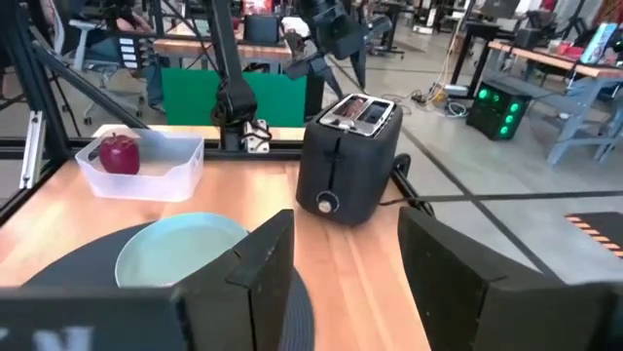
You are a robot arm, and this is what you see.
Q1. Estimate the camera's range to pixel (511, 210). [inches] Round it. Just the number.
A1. 86

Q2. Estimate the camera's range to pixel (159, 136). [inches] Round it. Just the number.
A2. 26

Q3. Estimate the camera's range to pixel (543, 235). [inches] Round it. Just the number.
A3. 78

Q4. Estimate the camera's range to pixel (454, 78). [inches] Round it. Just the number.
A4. 167

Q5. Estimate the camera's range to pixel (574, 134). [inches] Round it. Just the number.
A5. 116

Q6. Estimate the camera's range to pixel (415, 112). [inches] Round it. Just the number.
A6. 147

